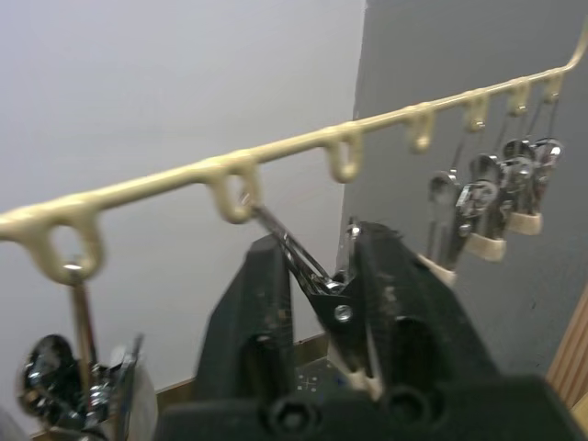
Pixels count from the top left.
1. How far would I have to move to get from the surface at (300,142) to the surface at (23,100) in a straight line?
26.1 inches
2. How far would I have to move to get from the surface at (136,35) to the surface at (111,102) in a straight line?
4.8 inches
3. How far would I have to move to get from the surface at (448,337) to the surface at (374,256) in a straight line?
1.0 inches
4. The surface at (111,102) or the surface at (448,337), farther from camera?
the surface at (111,102)
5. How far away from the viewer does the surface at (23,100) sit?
22.8 inches
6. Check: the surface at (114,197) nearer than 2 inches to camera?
no
